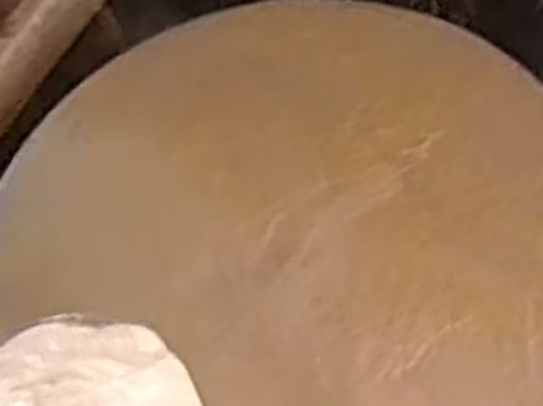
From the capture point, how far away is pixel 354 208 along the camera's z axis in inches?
24.52

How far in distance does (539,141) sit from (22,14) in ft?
1.206

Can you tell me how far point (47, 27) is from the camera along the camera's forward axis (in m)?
0.757

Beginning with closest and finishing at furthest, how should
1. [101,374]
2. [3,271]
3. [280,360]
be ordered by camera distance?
[101,374] → [280,360] → [3,271]

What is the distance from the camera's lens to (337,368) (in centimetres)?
58.2

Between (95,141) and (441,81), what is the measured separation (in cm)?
22.5

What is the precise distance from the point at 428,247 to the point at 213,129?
0.526ft

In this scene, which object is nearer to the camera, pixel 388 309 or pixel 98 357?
pixel 98 357

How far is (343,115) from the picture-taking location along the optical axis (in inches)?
25.61

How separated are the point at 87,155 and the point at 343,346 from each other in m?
0.214

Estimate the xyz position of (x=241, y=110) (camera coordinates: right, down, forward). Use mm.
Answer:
(-19, -59, 668)

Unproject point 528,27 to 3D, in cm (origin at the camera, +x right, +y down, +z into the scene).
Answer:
(28.7, -19.8, 113.9)

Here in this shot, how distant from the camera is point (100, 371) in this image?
43.9 centimetres

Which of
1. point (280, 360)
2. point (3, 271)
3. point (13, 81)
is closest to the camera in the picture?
point (280, 360)

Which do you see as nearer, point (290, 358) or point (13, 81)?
point (290, 358)

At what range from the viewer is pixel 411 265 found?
60.3 cm

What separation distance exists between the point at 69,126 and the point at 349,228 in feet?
0.670

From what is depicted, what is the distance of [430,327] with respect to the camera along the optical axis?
58.4cm

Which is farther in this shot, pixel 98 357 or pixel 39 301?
pixel 39 301

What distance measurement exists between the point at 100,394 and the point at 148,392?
0.062ft

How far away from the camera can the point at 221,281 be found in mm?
612

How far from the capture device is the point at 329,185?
2.075 feet

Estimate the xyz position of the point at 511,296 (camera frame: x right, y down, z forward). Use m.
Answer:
(0.137, 0.054, 0.582)
